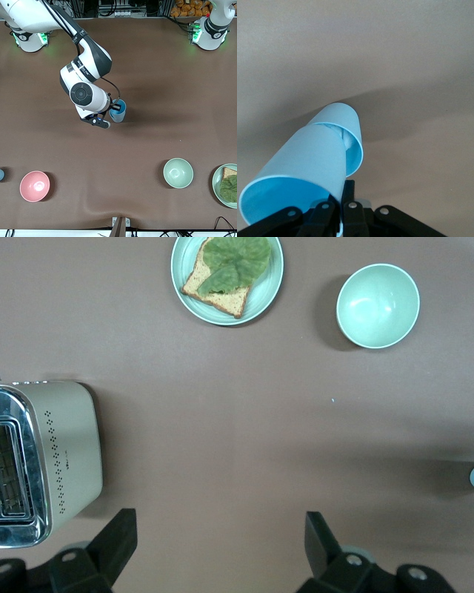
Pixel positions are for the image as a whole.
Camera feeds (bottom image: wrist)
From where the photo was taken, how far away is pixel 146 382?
22.25 inches

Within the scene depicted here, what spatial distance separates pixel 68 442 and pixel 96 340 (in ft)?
0.68

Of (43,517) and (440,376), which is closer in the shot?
(43,517)

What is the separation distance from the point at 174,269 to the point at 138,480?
0.42 m

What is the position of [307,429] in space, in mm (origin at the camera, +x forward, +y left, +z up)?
(564, -133, -22)

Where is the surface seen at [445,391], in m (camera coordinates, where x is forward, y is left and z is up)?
(0.539, -0.390, 0.050)

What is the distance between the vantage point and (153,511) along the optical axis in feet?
2.00

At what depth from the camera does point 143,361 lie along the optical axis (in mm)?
558

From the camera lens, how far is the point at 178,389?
1.851 ft

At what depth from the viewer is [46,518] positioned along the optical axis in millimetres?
436

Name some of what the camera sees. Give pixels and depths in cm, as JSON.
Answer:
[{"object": "toaster", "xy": [44, 459], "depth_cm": 42.3}]

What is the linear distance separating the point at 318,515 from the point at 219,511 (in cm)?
48.7

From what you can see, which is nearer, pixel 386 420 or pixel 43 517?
pixel 43 517

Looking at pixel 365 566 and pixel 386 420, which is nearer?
pixel 365 566

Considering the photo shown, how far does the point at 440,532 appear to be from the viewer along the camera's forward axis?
585mm

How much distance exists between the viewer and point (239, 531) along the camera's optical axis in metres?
0.61

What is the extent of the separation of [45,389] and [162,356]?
20.3cm

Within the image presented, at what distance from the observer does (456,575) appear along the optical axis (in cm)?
59.9
